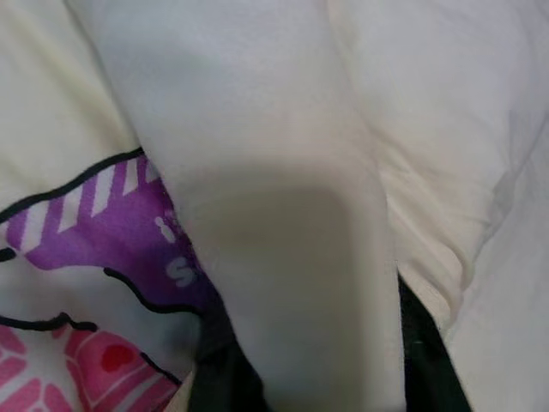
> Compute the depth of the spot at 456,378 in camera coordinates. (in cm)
I'd estimate 6 cm.
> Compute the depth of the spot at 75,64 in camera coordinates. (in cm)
I'd estimate 8 cm.
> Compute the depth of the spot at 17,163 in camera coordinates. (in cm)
I'd estimate 8 cm.
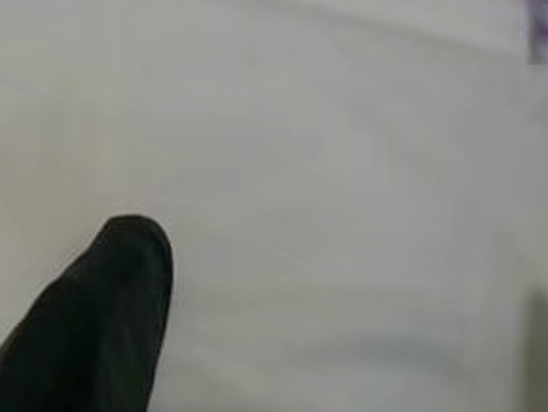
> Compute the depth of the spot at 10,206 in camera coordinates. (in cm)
I'd estimate 13 cm.
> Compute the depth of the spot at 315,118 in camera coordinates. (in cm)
I'd estimate 15 cm.
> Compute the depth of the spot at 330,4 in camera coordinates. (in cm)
I'd estimate 18 cm.
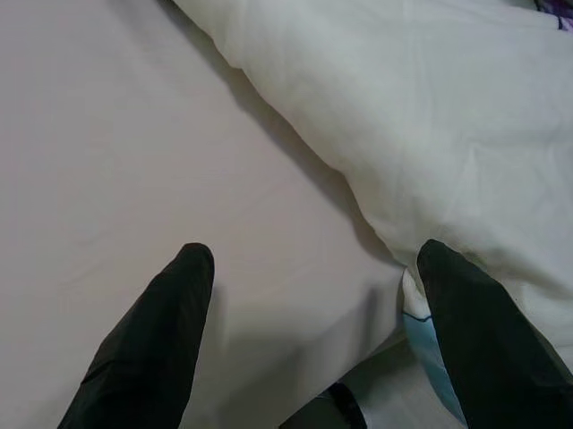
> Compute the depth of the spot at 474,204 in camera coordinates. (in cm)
I'd estimate 14 cm.
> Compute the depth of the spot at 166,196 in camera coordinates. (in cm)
I'd estimate 19 cm.
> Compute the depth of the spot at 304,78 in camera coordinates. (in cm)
I'd estimate 16 cm.
